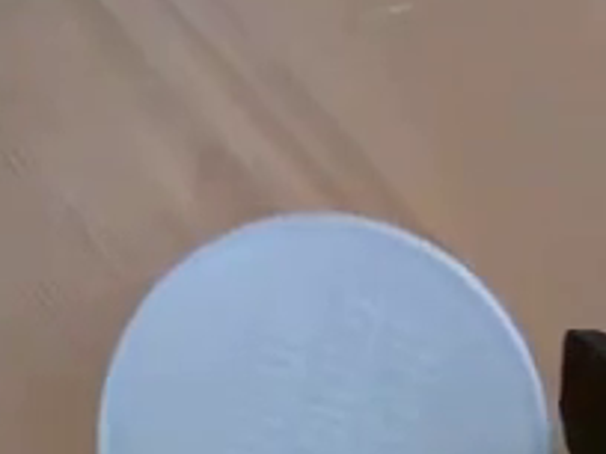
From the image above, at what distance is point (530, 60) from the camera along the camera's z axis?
15.8cm

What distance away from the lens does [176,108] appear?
164 millimetres

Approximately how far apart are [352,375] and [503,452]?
16 millimetres

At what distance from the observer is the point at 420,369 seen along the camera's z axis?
0.306ft

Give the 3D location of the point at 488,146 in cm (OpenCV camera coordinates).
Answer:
(2.9, -1.3, 15.9)

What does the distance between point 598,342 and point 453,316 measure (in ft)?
0.071

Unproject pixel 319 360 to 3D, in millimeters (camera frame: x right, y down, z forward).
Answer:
(1, 13, 94)

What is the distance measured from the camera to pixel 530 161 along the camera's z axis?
159 millimetres

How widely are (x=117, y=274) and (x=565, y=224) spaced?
7.4 cm

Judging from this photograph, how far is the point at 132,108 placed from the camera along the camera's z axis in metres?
0.164

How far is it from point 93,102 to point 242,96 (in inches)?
1.03

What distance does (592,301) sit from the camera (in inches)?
6.22

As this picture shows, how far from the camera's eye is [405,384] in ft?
0.307

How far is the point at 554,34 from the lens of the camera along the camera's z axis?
6.22 inches

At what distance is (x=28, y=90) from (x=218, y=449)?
93 millimetres

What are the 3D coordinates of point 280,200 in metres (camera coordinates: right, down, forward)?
(-0.004, -0.005, 0.162)

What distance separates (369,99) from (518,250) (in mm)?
34

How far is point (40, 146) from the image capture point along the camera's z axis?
6.54 inches
